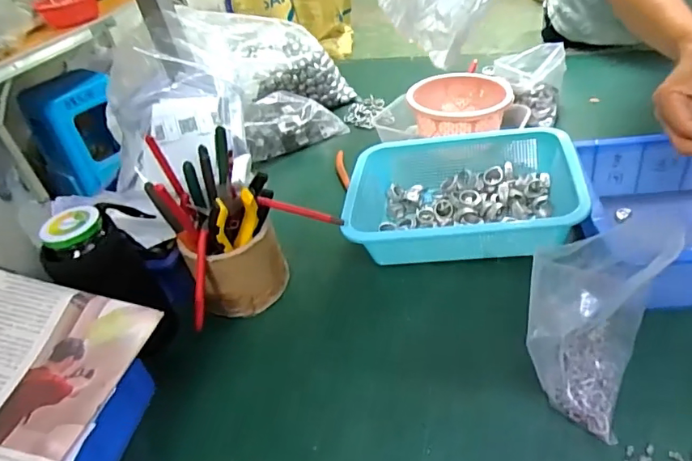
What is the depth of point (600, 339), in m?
0.378
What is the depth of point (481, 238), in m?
0.579
